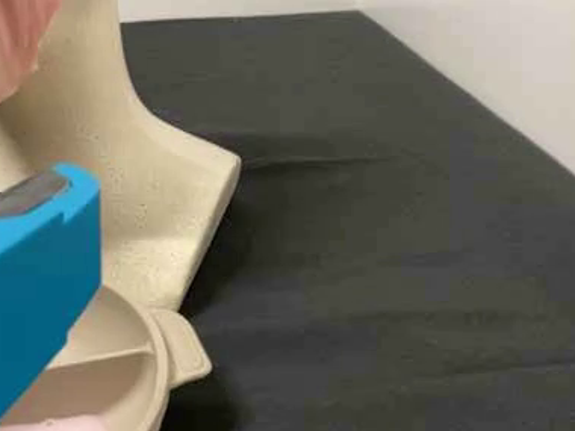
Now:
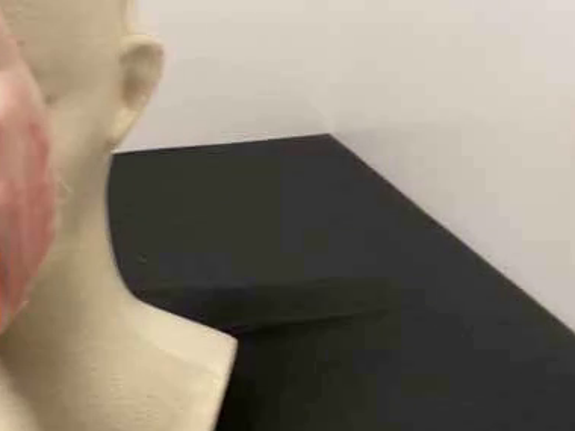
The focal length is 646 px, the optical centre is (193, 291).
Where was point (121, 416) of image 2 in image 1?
[126, 202]
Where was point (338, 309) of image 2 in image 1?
[345, 154]
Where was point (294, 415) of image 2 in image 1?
[291, 233]
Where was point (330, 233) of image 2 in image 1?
[347, 93]
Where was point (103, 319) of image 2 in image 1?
[112, 111]
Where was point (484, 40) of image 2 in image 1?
out of view
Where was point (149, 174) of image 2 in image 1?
[171, 41]
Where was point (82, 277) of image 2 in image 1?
[92, 63]
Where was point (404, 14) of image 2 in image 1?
out of view
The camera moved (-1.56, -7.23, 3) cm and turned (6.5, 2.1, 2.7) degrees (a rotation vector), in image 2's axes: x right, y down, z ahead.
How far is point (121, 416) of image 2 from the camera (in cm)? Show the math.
Match in image 1: (126, 202)
Lens distortion: small
Without the rotation = (126, 202) rotated by (-6.5, -2.1, -2.7) degrees = (100, 279)
Shift in y = 279 - 416 = -137 px
Pixels from centre = 279 - 291 = -12 px
Depth = (focal length * move down - pixels from centre * move ahead) / shift = (646 * (-7.23) - (-12) * 3) / (-137) = (-4670.58 - (-36)) / (-137) = -4634.58 / (-137) = 33.8 cm
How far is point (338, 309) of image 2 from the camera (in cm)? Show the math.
Match in image 1: (345, 154)
Lens distortion: small
Without the rotation = (345, 154) rotated by (-6.5, -2.1, -2.7) degrees = (313, 224)
Shift in y = 224 - 309 = -85 px
Pixels from centre = 224 - 291 = -67 px
Depth = (focal length * move down - pixels from centre * move ahead) / shift = (646 * (-7.23) - (-67) * 3) / (-85) = (-4670.58 - (-201)) / (-85) = -4469.58 / (-85) = 52.6 cm
